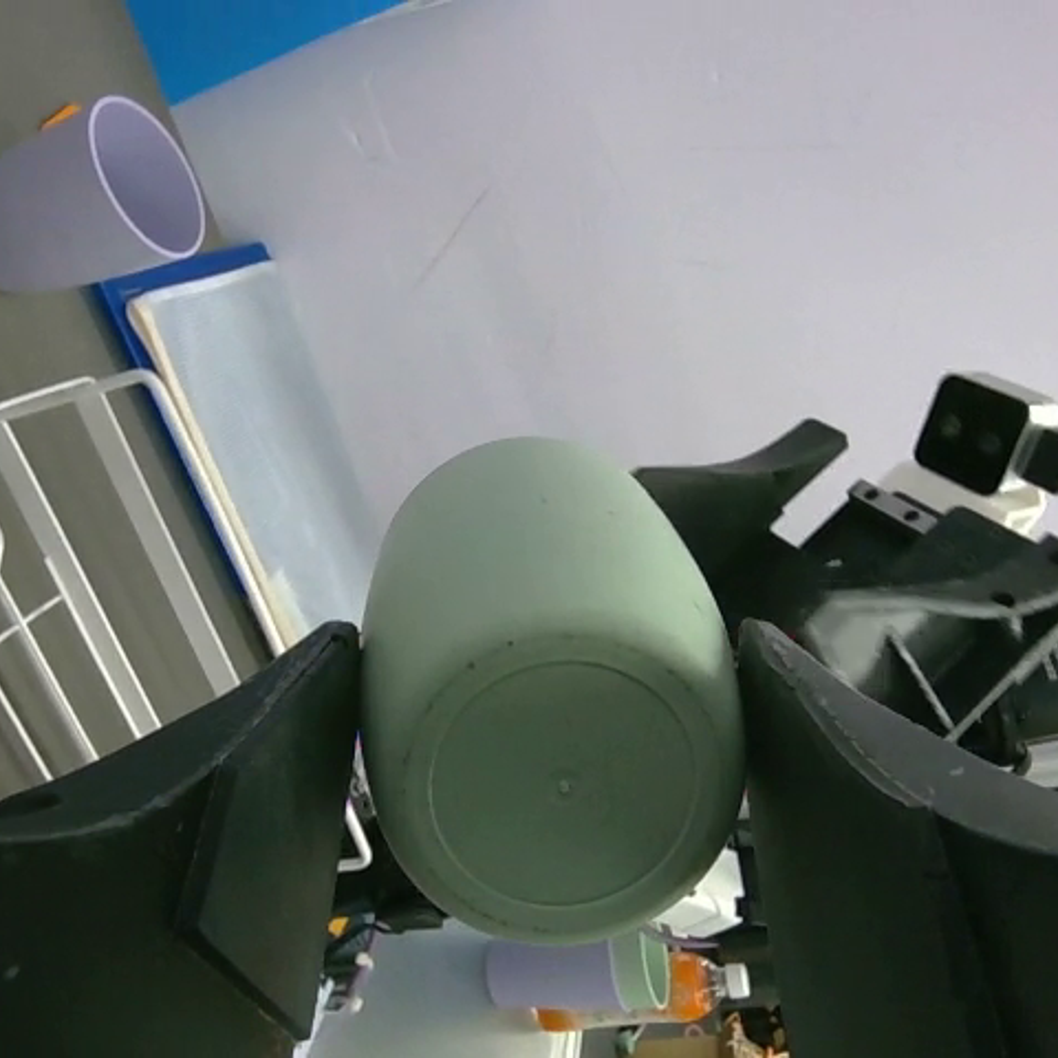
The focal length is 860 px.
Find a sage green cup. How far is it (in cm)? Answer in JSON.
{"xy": [554, 721], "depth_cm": 11.6}
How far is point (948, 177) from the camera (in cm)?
62.8
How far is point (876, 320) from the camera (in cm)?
67.7
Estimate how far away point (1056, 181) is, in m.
0.617
